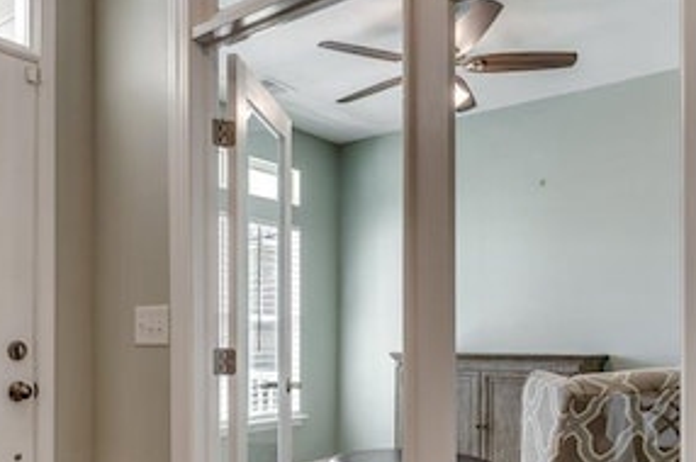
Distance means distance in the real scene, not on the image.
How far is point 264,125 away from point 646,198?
194cm

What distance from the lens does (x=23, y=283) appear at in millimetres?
2155

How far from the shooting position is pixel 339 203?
5.83m

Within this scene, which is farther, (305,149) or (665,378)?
(305,149)

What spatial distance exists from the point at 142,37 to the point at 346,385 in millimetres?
3745

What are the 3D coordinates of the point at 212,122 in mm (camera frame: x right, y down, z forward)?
(-454, -340, 2240)

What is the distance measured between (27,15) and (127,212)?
756 millimetres

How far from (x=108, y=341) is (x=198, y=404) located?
19.4 inches

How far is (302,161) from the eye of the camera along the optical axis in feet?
18.0

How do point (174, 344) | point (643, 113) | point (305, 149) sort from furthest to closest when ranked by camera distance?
point (305, 149) > point (643, 113) > point (174, 344)

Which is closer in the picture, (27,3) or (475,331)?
(475,331)

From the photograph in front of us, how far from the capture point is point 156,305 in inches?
85.2

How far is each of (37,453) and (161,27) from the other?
1.50 metres

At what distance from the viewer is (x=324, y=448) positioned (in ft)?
17.4

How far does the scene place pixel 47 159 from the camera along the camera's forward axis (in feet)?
7.50

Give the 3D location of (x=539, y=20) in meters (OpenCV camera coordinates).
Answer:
(0.76, -0.83, 3.06)

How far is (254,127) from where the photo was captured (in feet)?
8.47

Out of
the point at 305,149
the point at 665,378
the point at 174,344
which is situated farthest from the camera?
the point at 305,149

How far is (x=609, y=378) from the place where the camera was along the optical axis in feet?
5.85

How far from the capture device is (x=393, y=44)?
4074mm

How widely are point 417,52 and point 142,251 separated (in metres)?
1.10

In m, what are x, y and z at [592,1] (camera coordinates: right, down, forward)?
(0.68, -0.63, 2.15)

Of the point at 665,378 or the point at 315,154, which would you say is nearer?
the point at 665,378
